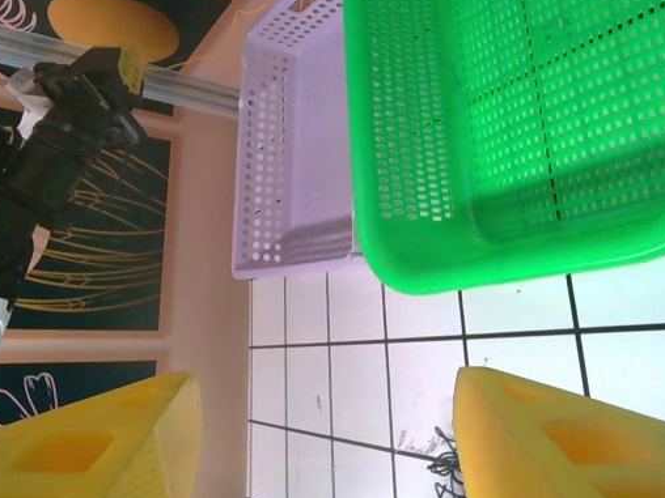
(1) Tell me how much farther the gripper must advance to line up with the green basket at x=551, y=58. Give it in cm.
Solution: 33.1 centimeters
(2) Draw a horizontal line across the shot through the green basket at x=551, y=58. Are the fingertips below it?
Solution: yes
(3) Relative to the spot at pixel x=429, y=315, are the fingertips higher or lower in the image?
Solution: lower
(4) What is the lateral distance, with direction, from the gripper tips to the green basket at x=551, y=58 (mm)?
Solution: right: 176 millimeters
